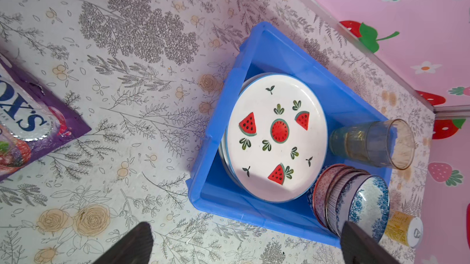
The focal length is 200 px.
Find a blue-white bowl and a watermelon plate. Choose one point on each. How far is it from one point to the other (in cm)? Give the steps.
Blue-white bowl: pixel (367, 203), depth: about 36.5 cm
Watermelon plate: pixel (276, 134), depth: about 34.9 cm
Offset across the image: about 21.1 cm
Depth offset = 36.5 - 34.9 = 1.6 cm
Distance = sqrt(offset across the image^2 + depth offset^2) = sqrt(21.1^2 + 1.6^2) = 21.2 cm
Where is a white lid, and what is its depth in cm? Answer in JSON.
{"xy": [415, 232], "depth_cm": 50.8}
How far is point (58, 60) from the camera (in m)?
0.25
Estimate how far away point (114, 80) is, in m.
0.28
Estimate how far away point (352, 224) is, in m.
0.10
